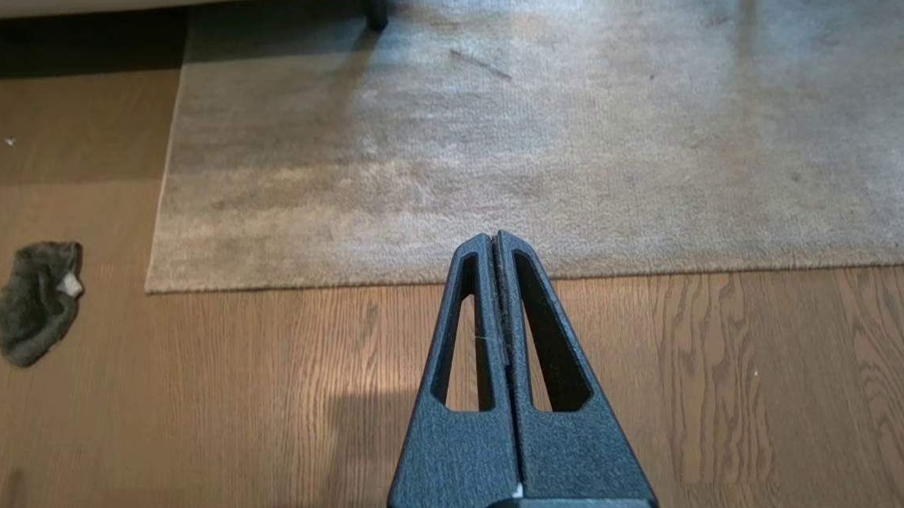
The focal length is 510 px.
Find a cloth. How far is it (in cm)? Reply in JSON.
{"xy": [37, 298], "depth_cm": 74.0}
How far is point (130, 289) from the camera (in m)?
0.76
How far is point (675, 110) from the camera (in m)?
0.78
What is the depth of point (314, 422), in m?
0.69
